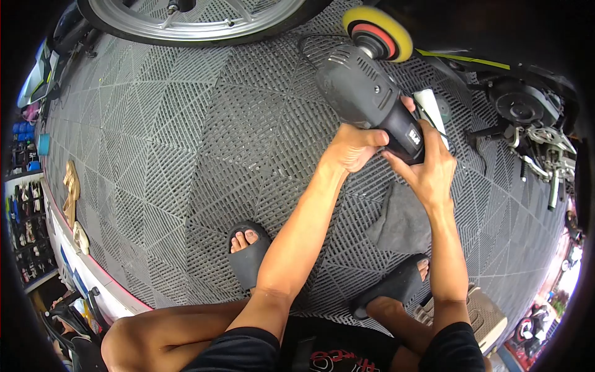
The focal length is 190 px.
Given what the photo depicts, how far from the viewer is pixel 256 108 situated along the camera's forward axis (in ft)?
1.456

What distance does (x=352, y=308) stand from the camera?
48.9 centimetres

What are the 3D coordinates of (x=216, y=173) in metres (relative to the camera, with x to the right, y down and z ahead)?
(-0.211, -0.034, 0.463)

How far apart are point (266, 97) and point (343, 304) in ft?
2.093

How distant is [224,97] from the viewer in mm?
436

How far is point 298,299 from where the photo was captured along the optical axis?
515 millimetres

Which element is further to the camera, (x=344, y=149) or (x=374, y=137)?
(x=344, y=149)

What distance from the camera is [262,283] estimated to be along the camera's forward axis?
0.866 ft

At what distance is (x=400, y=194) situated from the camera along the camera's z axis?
426 mm

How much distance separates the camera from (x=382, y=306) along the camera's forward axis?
0.409m

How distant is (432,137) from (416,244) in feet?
1.210

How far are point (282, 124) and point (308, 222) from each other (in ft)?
0.870

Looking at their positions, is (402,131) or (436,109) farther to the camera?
(436,109)

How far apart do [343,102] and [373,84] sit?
0.038 meters

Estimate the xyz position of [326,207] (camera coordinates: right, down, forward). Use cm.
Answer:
(4.3, 3.2, 29.0)

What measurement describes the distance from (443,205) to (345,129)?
19.4cm

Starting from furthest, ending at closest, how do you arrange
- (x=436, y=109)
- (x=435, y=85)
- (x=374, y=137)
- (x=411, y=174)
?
(x=435, y=85)
(x=436, y=109)
(x=411, y=174)
(x=374, y=137)

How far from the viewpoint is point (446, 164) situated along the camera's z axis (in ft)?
0.681

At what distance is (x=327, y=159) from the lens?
28.1cm

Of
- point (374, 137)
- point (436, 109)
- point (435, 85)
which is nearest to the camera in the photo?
point (374, 137)

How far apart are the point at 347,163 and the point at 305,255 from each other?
15.5 centimetres

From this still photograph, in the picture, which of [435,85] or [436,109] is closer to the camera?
[436,109]

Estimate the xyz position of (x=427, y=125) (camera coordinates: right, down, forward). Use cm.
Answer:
(17.9, -8.5, 21.1)
